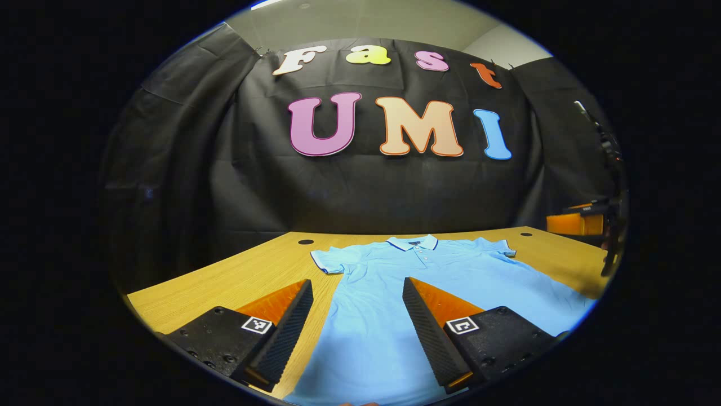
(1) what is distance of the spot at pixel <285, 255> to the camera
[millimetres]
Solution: Approximately 426 millimetres
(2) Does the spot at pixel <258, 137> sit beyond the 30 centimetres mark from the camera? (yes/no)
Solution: Yes
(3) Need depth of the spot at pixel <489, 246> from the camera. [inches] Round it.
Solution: Approximately 15 inches
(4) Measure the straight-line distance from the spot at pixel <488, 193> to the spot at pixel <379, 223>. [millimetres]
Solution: Approximately 478 millimetres
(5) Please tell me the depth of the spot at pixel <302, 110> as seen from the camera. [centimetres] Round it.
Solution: Approximately 64 centimetres
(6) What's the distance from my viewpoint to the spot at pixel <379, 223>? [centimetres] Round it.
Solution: Approximately 66 centimetres
